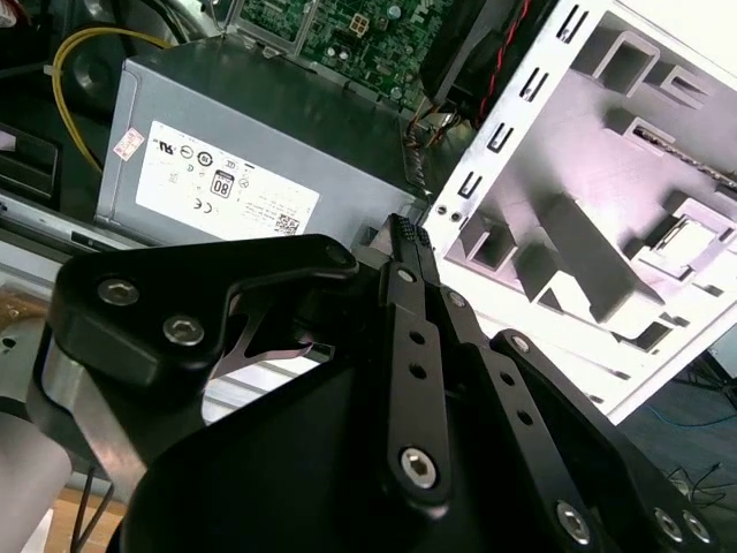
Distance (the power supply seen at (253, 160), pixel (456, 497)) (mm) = 169
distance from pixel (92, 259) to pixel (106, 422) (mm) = 28
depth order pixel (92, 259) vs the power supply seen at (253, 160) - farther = power supply seen at (253, 160)
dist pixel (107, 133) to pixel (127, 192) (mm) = 167
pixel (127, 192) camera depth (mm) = 210
